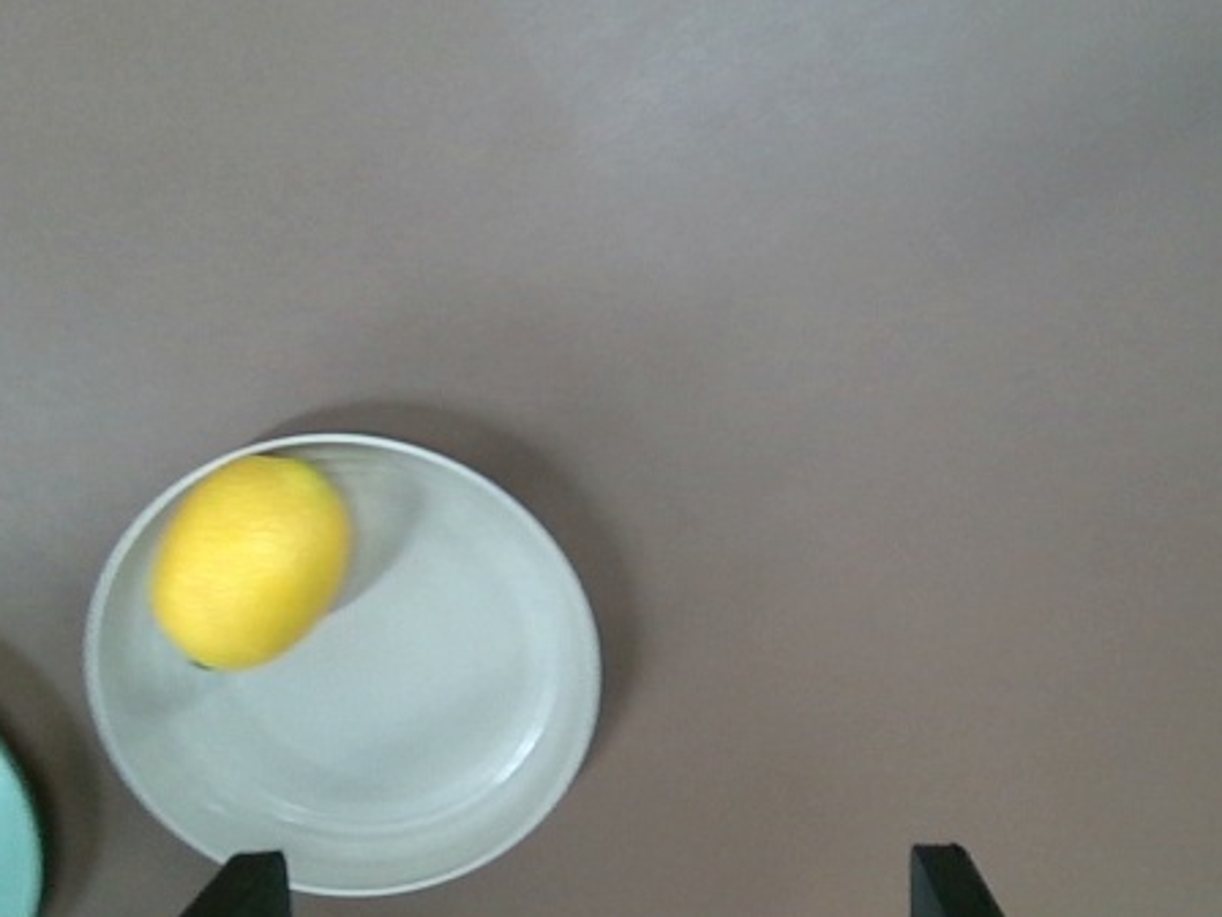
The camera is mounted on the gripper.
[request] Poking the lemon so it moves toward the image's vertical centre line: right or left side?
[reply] left
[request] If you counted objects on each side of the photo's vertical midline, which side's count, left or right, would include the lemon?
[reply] left
